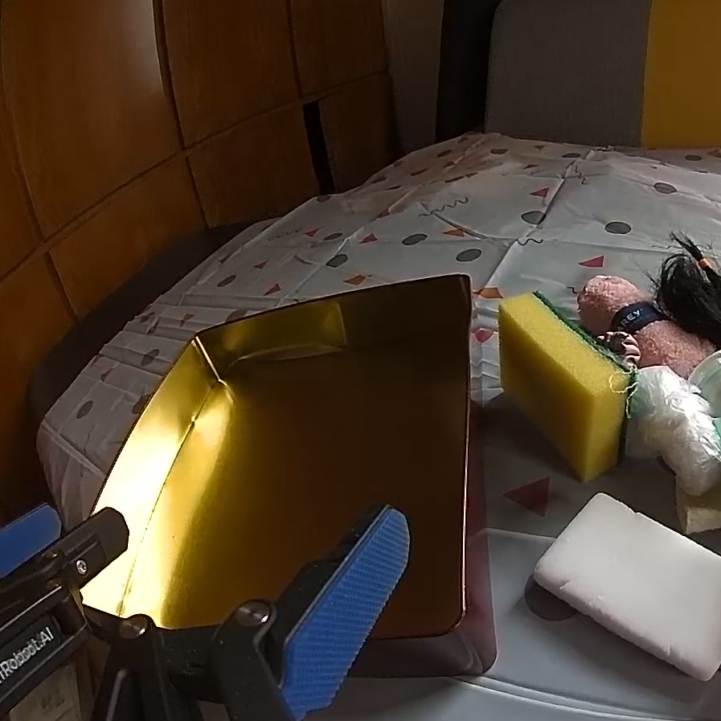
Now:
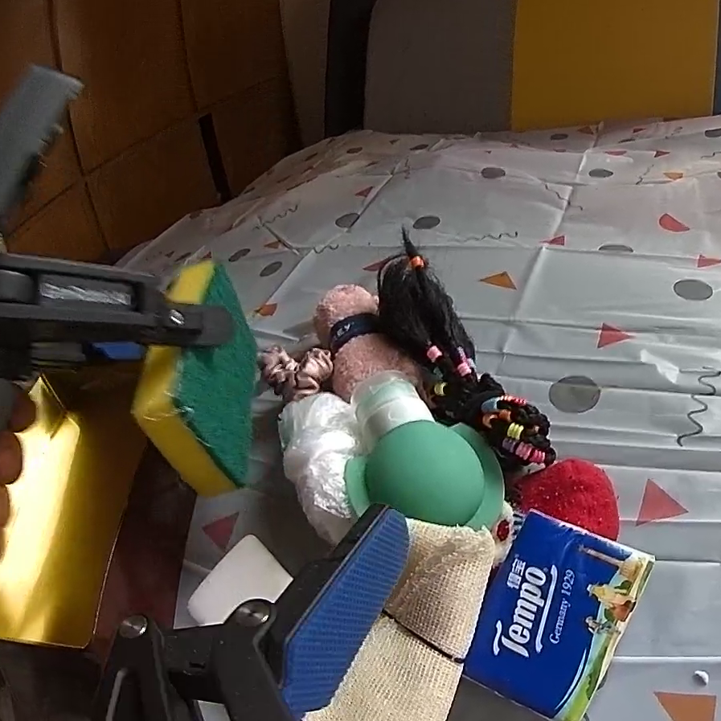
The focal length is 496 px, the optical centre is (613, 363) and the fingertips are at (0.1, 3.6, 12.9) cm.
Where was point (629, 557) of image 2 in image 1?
out of view
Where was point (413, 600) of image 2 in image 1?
out of view
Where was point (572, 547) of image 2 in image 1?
out of view
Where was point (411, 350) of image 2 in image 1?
[711, 335]
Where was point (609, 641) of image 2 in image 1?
out of view
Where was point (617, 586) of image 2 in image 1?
out of view
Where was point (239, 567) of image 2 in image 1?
[602, 523]
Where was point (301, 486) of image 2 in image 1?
[681, 441]
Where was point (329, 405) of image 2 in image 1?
[670, 377]
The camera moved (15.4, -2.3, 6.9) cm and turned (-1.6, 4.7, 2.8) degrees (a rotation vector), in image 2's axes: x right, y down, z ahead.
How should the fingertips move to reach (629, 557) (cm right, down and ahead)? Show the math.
Match in image 1: out of view, so can't triangulate
Depth ≈ 17.8 cm
Right of the camera ≈ 0.6 cm
Down from the camera ≈ 7.4 cm
Offset = (right, down, depth) - fingertips = (0.6, 7.4, 17.8) - (0.1, 3.6, 12.9) = (0.5, 3.8, 4.9) cm
Would closing now pinch that exact spot? no
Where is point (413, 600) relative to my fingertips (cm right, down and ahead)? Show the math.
Match in image 1: out of view, so can't triangulate
Depth ≈ 15.0 cm
Right of the camera ≈ -7.0 cm
Down from the camera ≈ 8.3 cm
Offset = (right, down, depth) - fingertips = (-7.0, 8.3, 15.0) - (0.1, 3.6, 12.9) = (-7.1, 4.7, 2.1) cm
Would closing now pinch that exact spot? no
